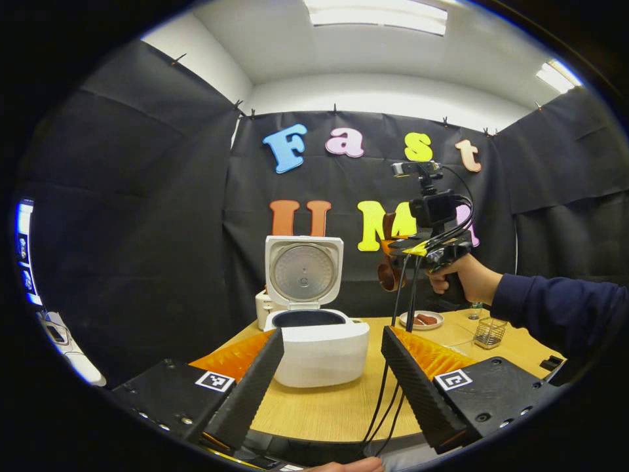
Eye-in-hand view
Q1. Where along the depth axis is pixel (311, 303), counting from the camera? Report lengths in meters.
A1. 0.624

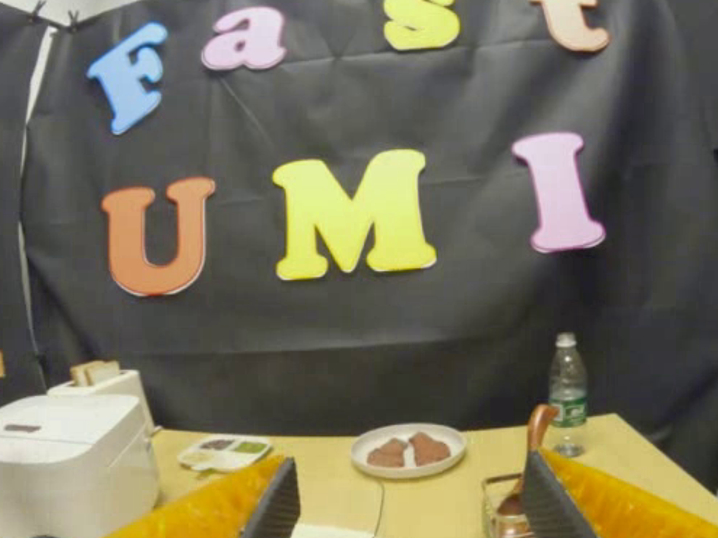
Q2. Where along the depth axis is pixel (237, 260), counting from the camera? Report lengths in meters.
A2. 1.068

